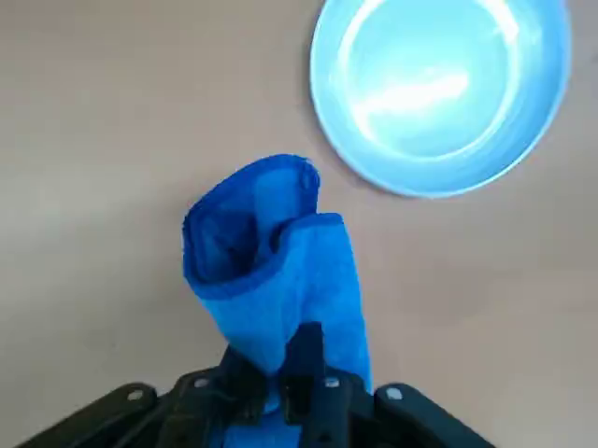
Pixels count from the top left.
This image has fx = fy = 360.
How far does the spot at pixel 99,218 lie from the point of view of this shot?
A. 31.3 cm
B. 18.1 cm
A
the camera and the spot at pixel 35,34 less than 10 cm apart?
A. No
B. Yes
A
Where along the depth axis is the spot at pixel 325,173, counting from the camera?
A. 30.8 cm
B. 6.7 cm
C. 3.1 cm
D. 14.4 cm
A
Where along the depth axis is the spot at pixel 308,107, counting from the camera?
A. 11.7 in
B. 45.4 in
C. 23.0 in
A
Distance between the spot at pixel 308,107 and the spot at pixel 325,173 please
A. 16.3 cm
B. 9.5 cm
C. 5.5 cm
C
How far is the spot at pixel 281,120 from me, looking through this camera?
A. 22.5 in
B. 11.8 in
B
